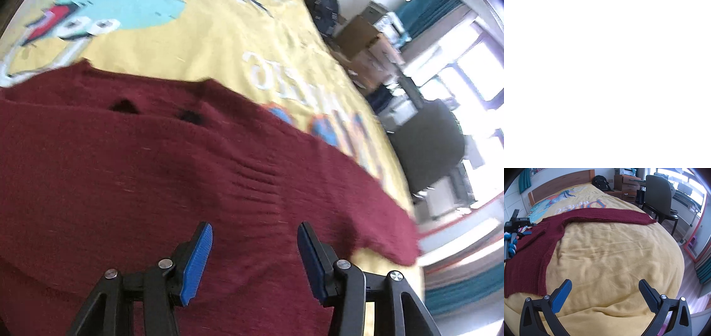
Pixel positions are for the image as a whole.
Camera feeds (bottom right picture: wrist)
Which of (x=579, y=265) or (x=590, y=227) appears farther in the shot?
(x=590, y=227)

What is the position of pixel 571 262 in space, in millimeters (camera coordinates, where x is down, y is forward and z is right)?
(16, 208, -95)

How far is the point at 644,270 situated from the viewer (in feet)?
0.595

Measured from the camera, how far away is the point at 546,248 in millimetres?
221

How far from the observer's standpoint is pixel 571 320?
0.405 ft

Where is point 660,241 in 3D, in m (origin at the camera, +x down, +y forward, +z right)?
(-0.051, 0.235, 0.194)

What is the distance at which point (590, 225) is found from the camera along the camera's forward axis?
11.30 inches

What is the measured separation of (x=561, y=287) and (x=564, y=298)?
0.014 metres

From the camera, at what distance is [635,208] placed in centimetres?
41.3

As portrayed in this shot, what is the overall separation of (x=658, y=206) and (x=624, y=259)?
907 millimetres

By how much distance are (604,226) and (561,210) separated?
43.1cm

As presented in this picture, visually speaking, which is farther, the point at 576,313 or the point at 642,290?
the point at 576,313

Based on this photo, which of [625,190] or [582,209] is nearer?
[582,209]

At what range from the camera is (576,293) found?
0.163 m

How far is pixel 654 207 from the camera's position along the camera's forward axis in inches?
27.10

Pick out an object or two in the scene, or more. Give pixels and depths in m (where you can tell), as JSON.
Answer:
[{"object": "sweater", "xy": [532, 245]}, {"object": "wooden headboard", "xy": [559, 184]}, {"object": "grey chair", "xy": [658, 197], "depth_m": 0.566}, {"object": "black backpack", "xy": [601, 182]}, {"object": "floor", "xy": [690, 266]}]

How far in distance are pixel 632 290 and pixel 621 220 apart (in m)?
0.253

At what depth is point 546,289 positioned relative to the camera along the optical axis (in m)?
0.160
